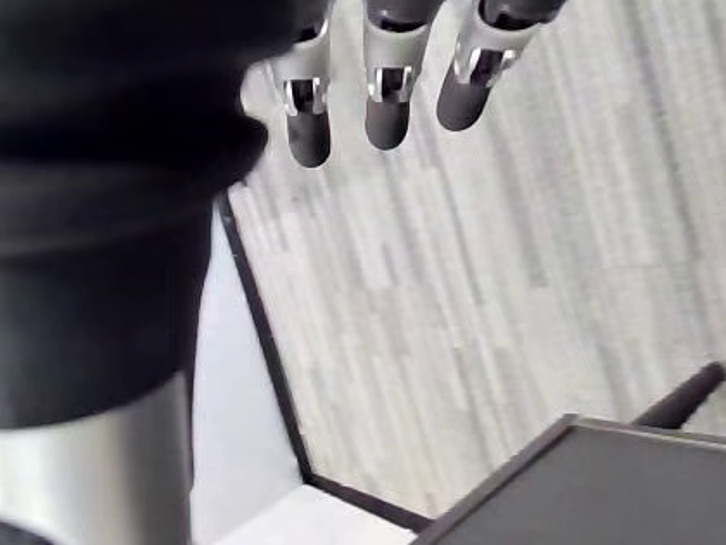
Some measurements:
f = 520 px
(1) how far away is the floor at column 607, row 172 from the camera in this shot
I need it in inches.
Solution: 24.5 inches
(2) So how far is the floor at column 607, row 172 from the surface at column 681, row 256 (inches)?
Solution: 4.7 inches
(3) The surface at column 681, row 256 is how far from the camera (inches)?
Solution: 23.6 inches
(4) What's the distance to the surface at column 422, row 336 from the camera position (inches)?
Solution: 36.6 inches
